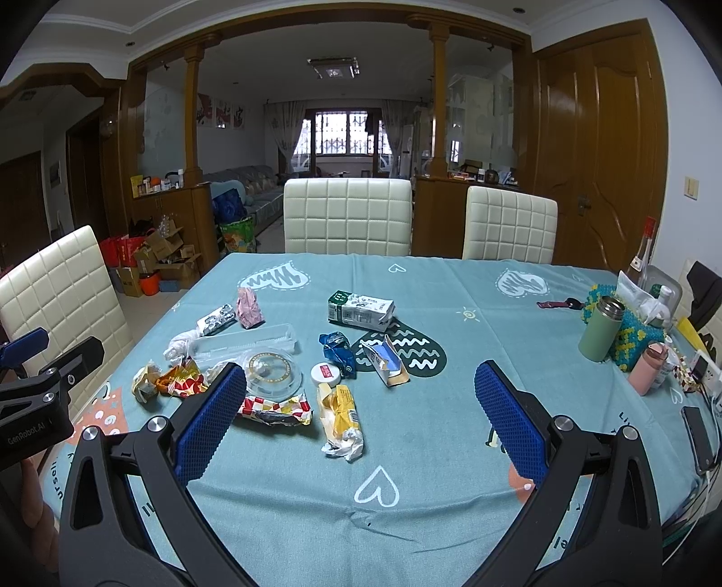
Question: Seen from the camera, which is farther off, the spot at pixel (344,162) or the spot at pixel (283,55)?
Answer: The spot at pixel (344,162).

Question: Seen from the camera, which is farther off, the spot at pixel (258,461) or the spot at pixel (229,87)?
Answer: The spot at pixel (229,87).

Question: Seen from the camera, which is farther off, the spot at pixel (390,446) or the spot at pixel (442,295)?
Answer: The spot at pixel (442,295).

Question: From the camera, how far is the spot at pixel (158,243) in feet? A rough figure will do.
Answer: 6 feet.

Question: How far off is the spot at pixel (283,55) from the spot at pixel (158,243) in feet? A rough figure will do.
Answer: 9 feet.

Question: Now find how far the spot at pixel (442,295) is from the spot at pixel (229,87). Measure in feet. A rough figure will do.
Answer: 16 feet.

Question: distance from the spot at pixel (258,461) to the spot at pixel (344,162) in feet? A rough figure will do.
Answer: 18 feet.

